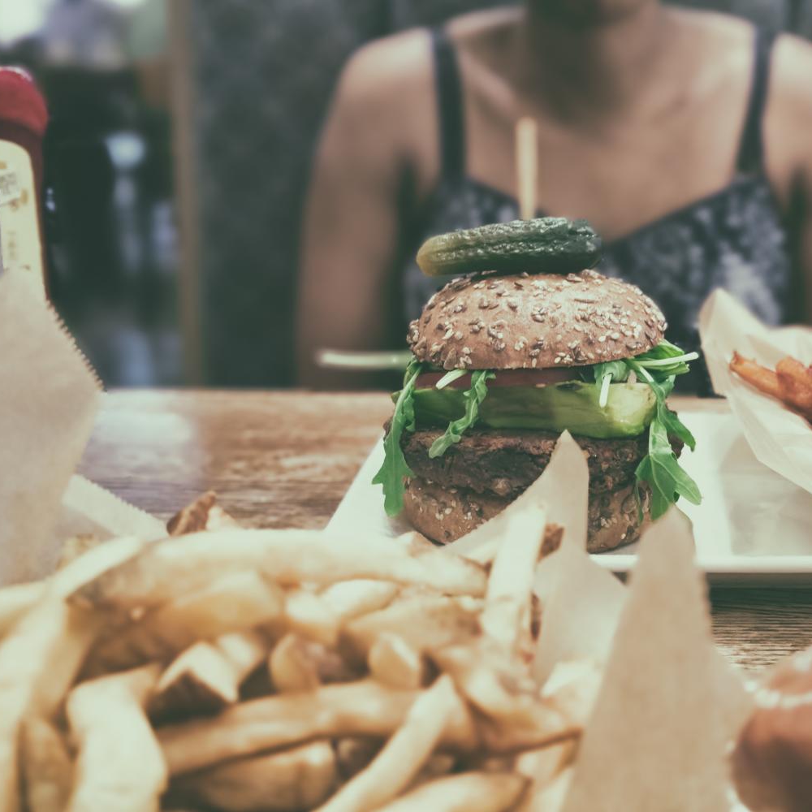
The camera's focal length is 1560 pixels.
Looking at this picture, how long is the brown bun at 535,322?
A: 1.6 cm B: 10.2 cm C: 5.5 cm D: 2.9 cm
B

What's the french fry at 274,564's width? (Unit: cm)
1.3 cm

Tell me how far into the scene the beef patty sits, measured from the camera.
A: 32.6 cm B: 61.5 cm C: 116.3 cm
B

